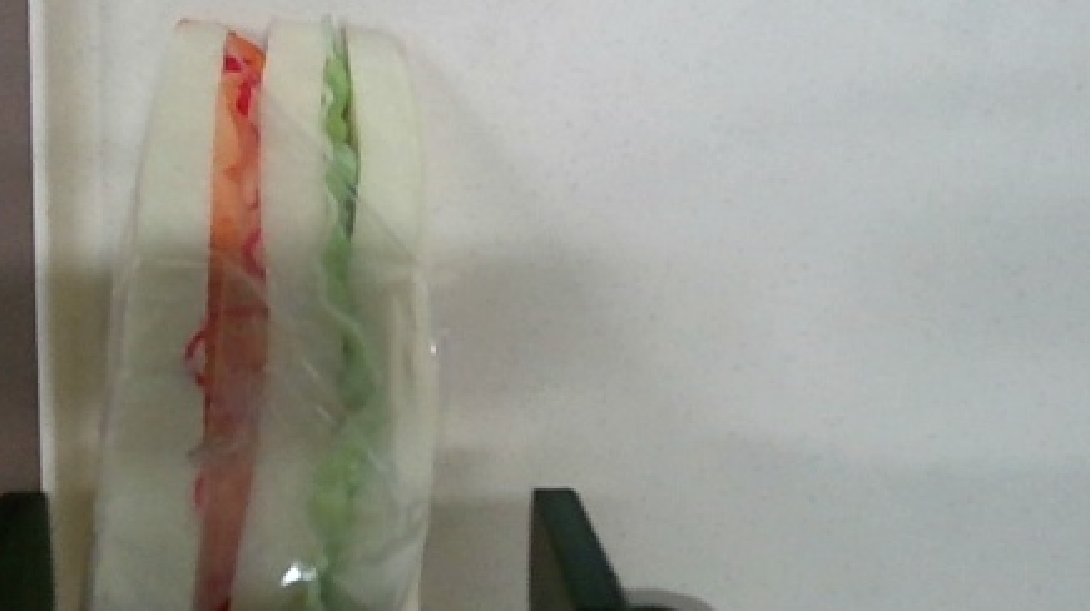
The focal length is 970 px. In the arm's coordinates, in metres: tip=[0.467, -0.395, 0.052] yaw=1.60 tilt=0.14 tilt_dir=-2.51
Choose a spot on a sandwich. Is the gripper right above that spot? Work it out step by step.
Sandwich: at (271, 384)
Spot straight below the gripper: (340, 506)
Error right in the picture ≈ -0.010 m
Error up in the picture ≈ 0.022 m
Picture right, in the arm's axes = (cos(yaw), sin(yaw)) = (cos(1.60), sin(1.60)) = (-0.029, 1.000)
Picture up, in the arm's axes = (-sin(yaw), cos(yaw)) = (-1.000, -0.029)
Move = error right × picture right + error up × picture up = -0.010 × (-0.029, 1.000) + 0.022 × (-1.000, -0.029) = (-0.022, -0.011) m
Target = tip + move = (0.467, -0.395) + (-0.022, -0.011) = (0.445, -0.406) m
Distance to move = √((-0.022)² + (-0.011)²) = 0.025 m
Lined up (within 0.02 m)? 0.025 ≥ 0.02, so no
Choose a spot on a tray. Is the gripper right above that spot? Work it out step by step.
Tray: at (808, 211)
Spot straight below the gripper: (340, 506)
Error right in the picture ≈ 0.091 m
Error up in the picture ≈ 0.046 m
Picture right, in the arm's axes = (cos(yaw), sin(yaw)) = (cos(1.60), sin(1.60)) = (-0.029, 1.000)
Picture up, in the arm's axes = (-sin(yaw), cos(yaw)) = (-1.000, -0.029)
Move = error right × picture right + error up × picture up = 0.091 × (-0.029, 1.000) + 0.046 × (-1.000, -0.029) = (-0.049, 0.090) m
Target = tip + move = (0.467, -0.395) + (-0.049, 0.090) = (0.418, -0.305) m
Distance to move = √((-0.049)² + 0.090²) = 0.102 m
Lined up (within 0.02 m)? 0.102 ≥ 0.02, so no
